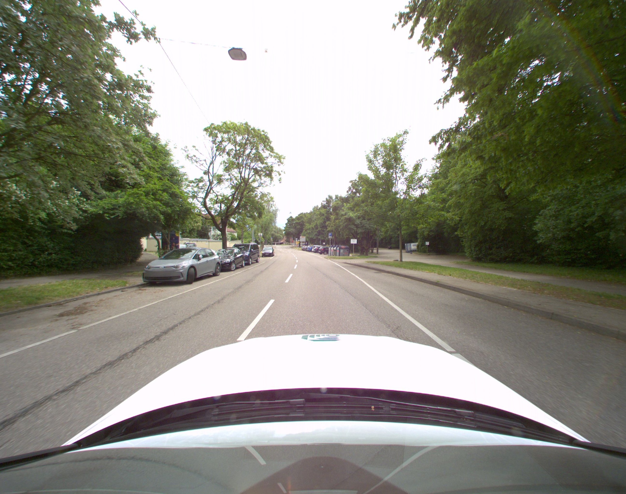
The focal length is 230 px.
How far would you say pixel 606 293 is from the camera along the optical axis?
22.8ft

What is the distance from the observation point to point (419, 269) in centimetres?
1305

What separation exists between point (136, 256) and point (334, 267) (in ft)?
44.0

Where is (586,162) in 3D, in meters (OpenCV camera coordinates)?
(9.07, -2.76, 7.89)

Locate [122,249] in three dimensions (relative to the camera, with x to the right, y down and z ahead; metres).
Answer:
(-12.07, 0.26, 14.51)

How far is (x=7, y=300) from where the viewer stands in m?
5.91

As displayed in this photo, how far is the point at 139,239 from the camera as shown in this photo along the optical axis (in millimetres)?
16642

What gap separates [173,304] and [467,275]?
11.7 m

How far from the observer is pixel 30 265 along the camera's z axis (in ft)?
33.5

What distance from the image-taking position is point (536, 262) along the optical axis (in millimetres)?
16579

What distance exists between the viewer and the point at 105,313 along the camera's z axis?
562cm

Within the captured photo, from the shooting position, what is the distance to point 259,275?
12568 mm

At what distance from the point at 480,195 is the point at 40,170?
22.8 metres

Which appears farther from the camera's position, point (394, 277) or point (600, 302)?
point (394, 277)

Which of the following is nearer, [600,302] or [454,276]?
[600,302]

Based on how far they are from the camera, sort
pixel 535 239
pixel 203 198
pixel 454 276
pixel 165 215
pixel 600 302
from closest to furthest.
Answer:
pixel 600 302 < pixel 454 276 < pixel 165 215 < pixel 535 239 < pixel 203 198

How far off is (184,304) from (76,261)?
10135mm

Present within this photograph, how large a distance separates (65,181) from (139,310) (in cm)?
484

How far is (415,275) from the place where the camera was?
10800 millimetres

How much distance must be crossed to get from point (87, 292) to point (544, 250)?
26.9 m

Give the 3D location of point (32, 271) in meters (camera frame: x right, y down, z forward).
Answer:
(-12.24, 1.08, 10.06)

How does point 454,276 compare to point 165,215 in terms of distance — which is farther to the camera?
point 165,215

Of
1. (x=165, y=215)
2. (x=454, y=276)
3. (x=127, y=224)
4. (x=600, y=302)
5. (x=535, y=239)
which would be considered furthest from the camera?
(x=535, y=239)
